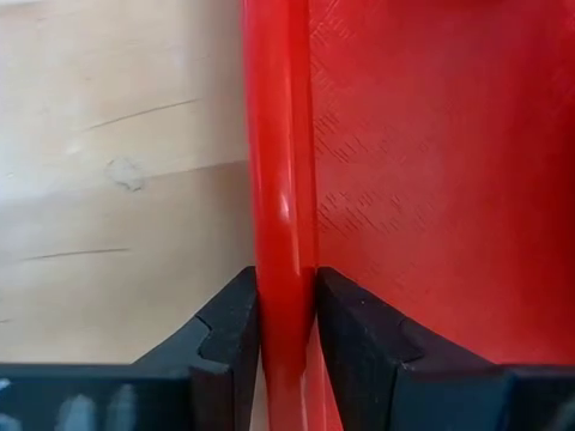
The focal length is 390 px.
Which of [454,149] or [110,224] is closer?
[110,224]

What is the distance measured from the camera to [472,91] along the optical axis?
114 mm

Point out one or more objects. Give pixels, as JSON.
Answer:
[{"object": "counter", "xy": [49, 156]}]

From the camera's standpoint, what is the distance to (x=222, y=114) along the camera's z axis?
9.3 cm

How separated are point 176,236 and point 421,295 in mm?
71

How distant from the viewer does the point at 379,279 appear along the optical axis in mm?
112

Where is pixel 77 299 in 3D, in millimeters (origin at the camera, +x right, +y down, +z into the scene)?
(-51, 21, 90)

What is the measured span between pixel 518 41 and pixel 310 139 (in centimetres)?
6.8

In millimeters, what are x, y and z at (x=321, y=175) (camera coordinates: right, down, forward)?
(9, -11, 107)

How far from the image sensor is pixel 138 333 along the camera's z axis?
3.76 inches

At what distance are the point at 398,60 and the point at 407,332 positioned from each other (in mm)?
75

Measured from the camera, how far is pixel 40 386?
3.3 centimetres

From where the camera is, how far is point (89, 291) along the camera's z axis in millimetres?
91

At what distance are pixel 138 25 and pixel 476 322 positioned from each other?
12.2 cm

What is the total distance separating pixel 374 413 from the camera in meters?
0.07

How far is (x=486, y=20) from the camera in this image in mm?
113

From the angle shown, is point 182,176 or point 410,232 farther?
point 410,232
